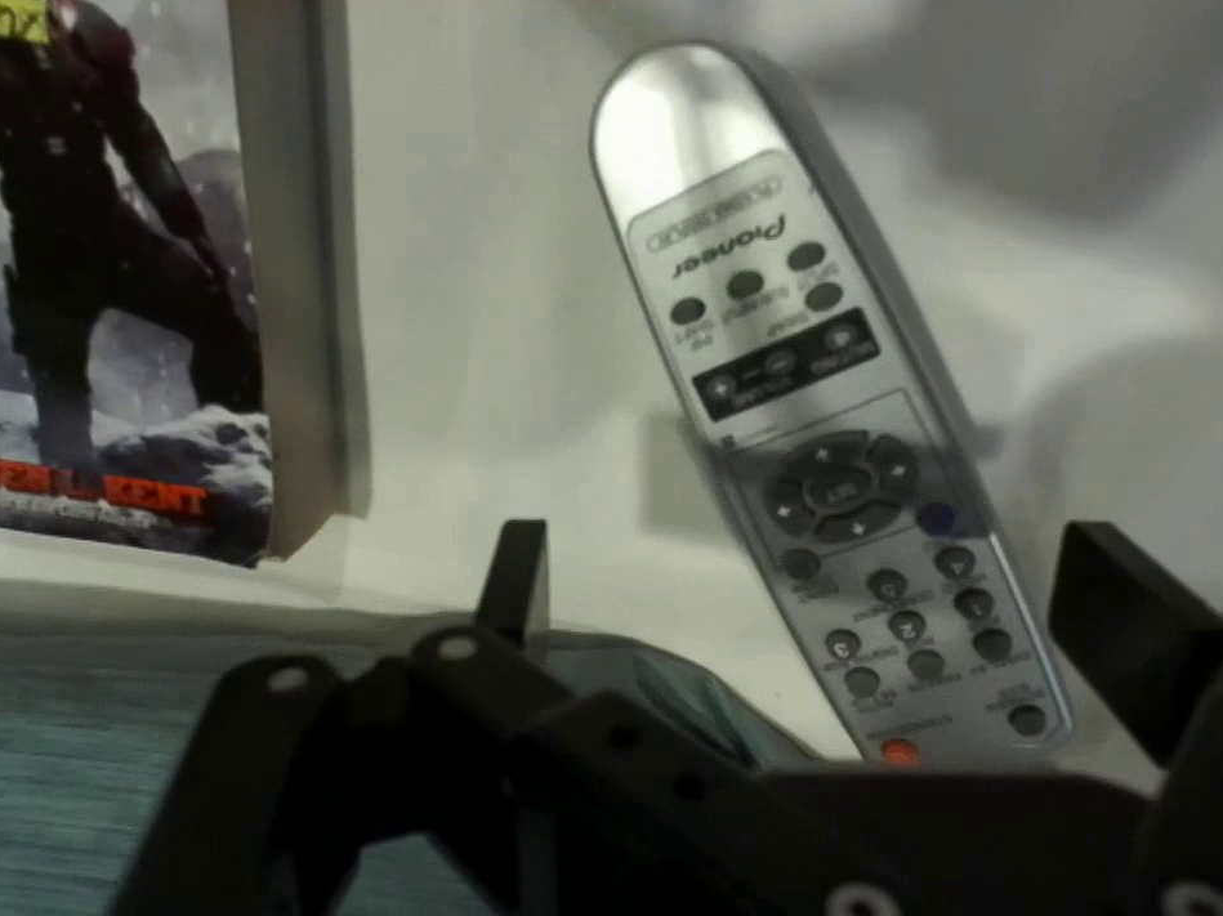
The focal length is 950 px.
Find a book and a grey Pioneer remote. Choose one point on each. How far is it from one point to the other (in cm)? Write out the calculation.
Book: at (59, 157), depth ~ 17.9 cm
Grey Pioneer remote: at (793, 338), depth ~ 17.7 cm
Difference across the image ~ 14.3 cm
Depth difference = 17.9 - 17.7 = 0.2 cm
Straight-line distance = sqrt(difference across the image**2 + depth difference**2) = sqrt(14.3**2 + 0.2**2) = 14.3 cm
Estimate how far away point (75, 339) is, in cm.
19.2
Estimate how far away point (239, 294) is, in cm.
18.3
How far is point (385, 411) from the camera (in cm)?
21.8
